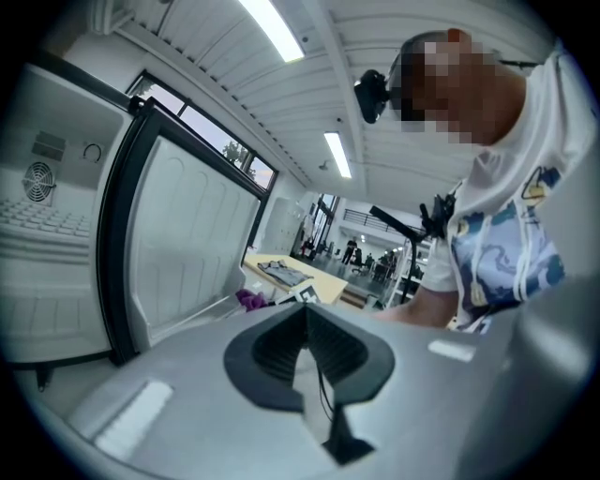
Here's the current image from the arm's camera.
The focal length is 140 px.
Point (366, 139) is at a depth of 1.70 m.
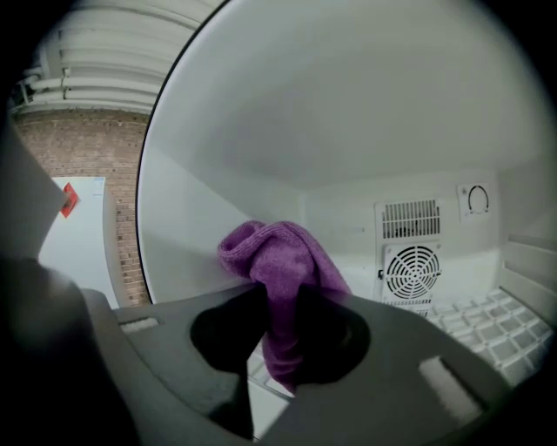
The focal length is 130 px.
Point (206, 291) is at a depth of 0.09 m.
